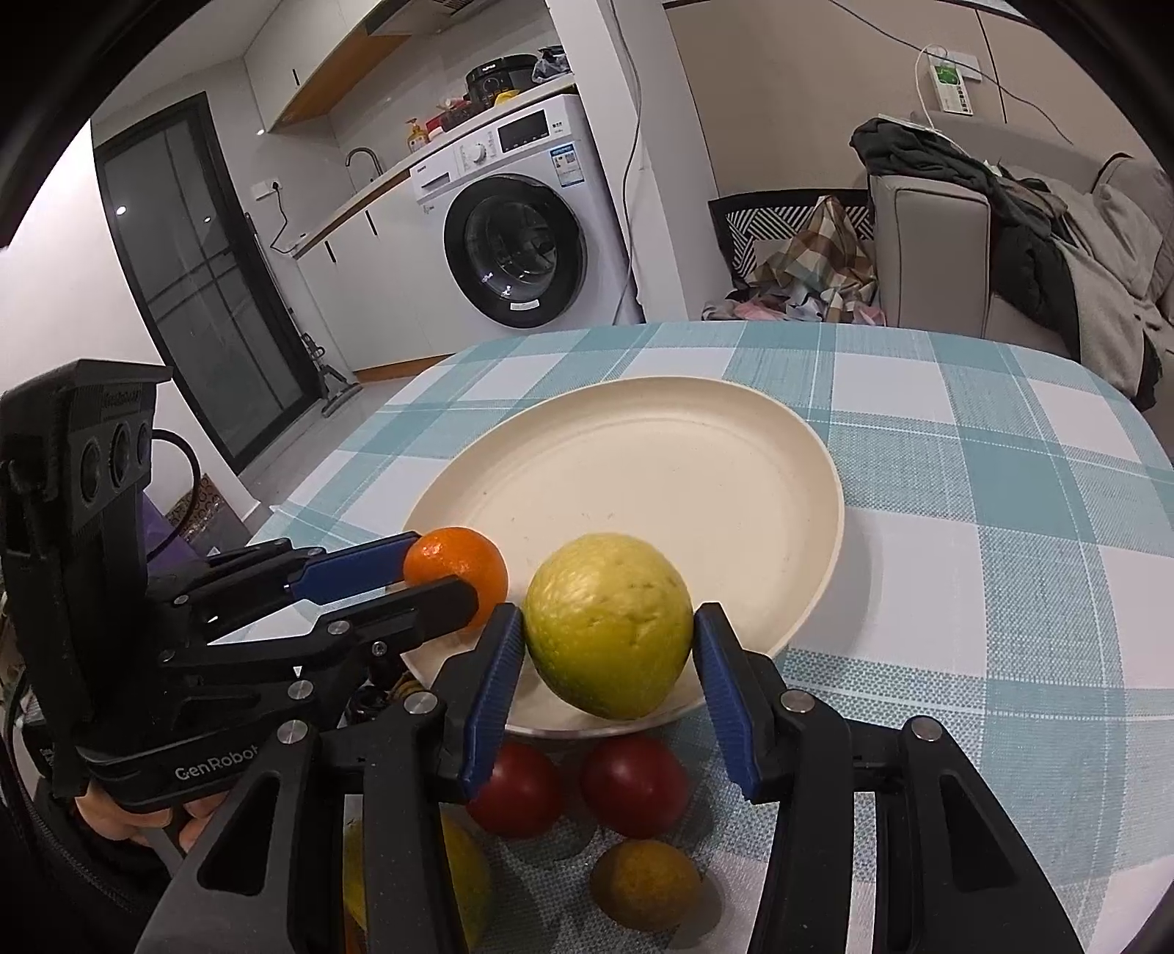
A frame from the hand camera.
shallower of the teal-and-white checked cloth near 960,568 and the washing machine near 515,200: The teal-and-white checked cloth
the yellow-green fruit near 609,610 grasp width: 44mm
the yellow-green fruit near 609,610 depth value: 101mm
